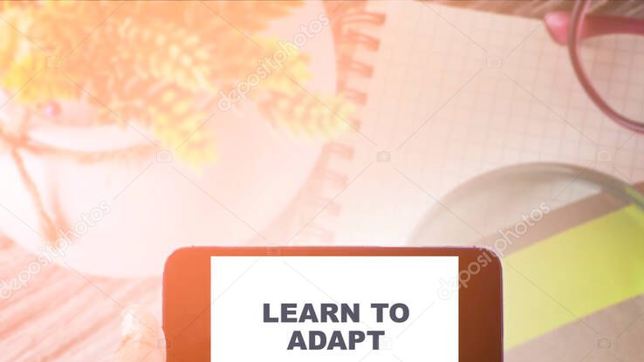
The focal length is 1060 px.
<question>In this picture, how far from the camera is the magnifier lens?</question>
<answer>38.6 cm.</answer>
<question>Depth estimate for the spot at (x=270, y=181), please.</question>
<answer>40.4 cm.</answer>
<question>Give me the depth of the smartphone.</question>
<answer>35.9 cm.</answer>
